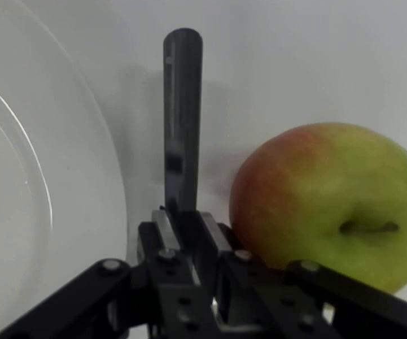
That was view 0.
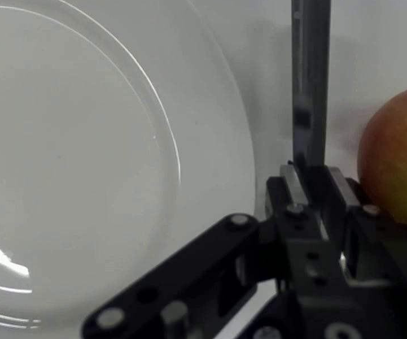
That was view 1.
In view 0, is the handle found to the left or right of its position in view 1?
left
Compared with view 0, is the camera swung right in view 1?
no
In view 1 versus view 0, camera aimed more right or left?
left
